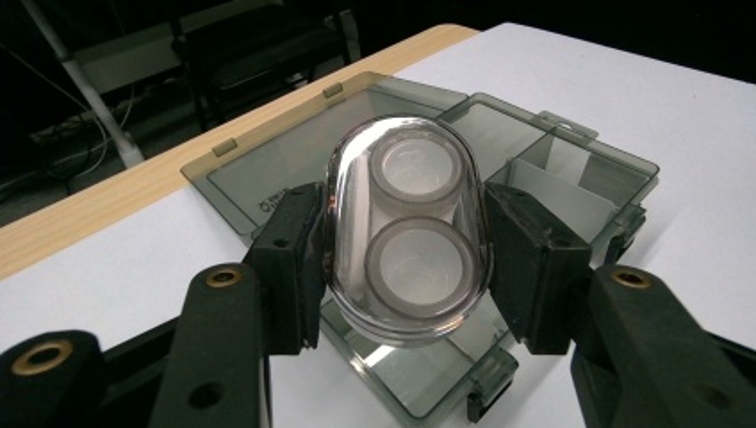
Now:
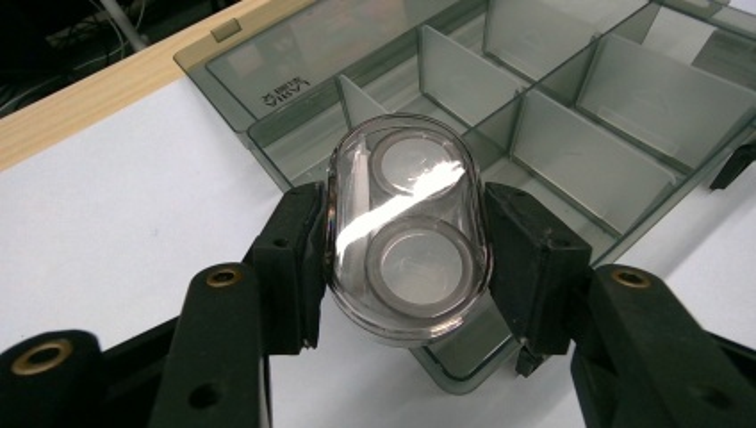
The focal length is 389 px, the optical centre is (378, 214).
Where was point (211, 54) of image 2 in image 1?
[212, 167]
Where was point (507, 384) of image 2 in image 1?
out of view
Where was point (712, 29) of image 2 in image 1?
[588, 154]
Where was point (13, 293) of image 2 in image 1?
hidden
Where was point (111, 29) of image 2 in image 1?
[95, 127]
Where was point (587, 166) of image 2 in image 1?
hidden
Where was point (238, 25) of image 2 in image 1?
[234, 143]
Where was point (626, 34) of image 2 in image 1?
[530, 160]
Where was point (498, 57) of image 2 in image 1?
hidden
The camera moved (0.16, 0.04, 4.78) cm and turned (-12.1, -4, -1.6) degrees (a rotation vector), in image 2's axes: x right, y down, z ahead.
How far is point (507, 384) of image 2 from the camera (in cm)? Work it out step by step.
In image 1: out of view, so can't triangulate
Depth ~ 13.6 cm
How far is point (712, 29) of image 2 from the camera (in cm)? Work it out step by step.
In image 1: (588, 154)
Lens distortion: small
Without the rotation = (588, 154) rotated by (12.1, 4, 1.6) degrees = (641, 68)
Disparity in x = 641 - 712 = -71 px
Pixels from centre = 641 - 378 = 263 px
Depth = (focal length * move right - pixels from centre * move ahead) / disparity = (389 * 0.16 - 263 * 4.78) / (-71) = (62.24 - 1257.14) / (-71) = -1194.9 / (-71) = 16.8 cm
